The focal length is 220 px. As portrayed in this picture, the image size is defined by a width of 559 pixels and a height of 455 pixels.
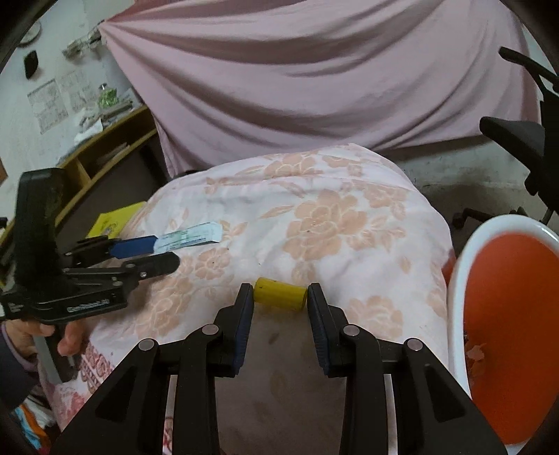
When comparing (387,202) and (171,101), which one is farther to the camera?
(171,101)

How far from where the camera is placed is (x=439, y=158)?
2.494 ft

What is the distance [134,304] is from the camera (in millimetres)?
159

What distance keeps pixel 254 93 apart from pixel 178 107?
37.0 cm

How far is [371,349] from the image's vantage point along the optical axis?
0.065 meters

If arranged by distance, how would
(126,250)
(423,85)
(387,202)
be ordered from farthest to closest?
(423,85), (126,250), (387,202)

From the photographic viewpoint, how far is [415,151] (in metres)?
0.783

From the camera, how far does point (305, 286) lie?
132 mm

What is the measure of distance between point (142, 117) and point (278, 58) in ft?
2.236

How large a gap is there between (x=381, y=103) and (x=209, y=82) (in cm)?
66.7

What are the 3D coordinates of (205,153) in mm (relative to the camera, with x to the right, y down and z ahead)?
(-329, -369, 902)

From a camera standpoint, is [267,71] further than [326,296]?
Yes

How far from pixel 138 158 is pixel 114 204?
34.3cm

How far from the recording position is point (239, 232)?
7.49 inches

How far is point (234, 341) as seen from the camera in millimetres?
75

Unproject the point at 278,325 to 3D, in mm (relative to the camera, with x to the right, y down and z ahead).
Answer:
(1, 54, 118)

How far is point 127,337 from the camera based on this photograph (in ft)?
0.434

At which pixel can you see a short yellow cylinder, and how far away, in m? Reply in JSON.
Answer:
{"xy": [279, 297], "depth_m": 0.118}
